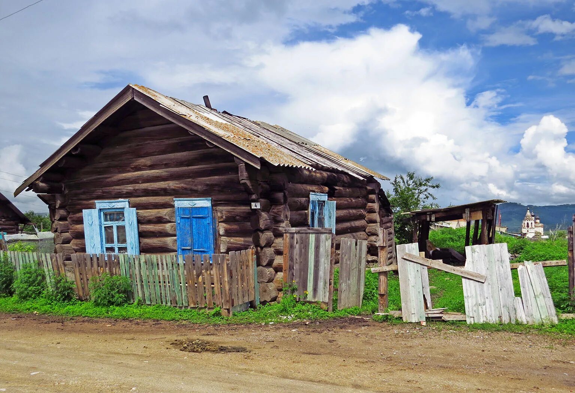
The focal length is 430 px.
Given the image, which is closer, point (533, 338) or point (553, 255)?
point (533, 338)

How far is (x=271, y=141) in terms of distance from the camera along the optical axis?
13469 mm

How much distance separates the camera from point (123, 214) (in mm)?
12477

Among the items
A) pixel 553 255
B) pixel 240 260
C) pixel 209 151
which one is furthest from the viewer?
pixel 553 255

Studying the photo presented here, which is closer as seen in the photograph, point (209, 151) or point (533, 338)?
point (533, 338)

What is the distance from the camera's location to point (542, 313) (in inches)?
292

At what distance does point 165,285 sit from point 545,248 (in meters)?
16.1

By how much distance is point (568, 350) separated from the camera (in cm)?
632

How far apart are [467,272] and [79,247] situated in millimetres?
11122

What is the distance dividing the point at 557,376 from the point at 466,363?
1.06 meters

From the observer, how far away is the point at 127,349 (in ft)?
23.2

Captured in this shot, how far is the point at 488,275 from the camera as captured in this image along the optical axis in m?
7.63

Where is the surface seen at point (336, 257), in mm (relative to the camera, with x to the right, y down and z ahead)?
(1517, 1896, 13352)

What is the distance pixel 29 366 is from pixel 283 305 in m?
4.82

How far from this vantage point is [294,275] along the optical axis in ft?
31.4

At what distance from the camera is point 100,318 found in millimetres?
9586

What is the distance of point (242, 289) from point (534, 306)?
5581mm

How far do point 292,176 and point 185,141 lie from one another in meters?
2.99

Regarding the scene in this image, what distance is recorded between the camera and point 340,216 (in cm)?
1481

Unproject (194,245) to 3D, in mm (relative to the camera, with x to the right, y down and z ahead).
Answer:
(-2397, 1276, 11109)

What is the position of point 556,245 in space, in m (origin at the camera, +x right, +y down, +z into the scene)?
(11.96, 2.16, 19.09)

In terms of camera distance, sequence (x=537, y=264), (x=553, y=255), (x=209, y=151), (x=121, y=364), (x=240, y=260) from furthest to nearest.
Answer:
(x=553, y=255) > (x=209, y=151) > (x=240, y=260) > (x=537, y=264) > (x=121, y=364)

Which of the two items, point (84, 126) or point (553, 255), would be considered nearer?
point (84, 126)
